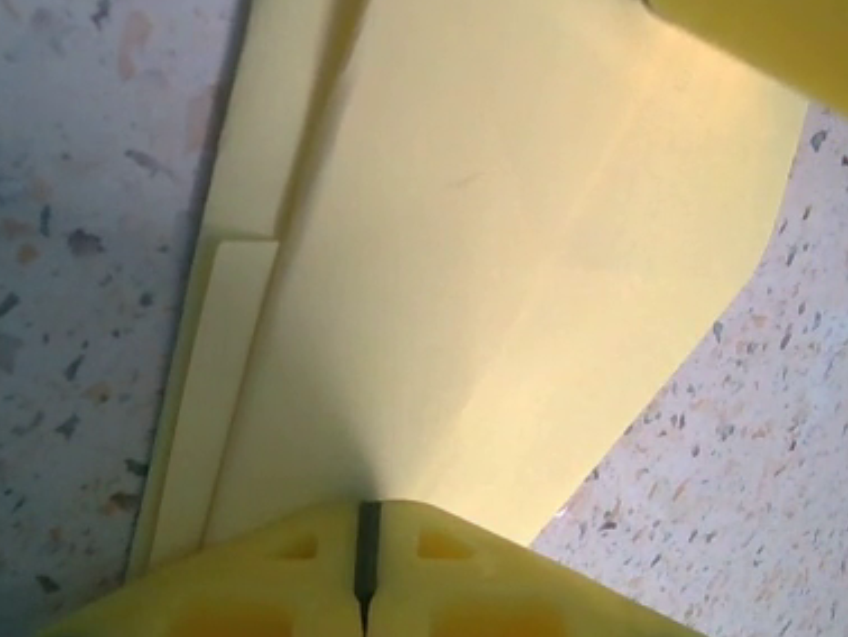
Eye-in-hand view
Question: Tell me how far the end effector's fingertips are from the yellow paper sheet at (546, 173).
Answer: The gap is 44 mm.

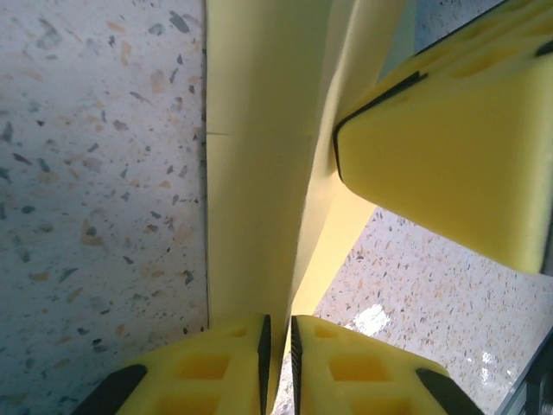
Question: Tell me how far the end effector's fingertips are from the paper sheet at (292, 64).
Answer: The gap is 70 mm.

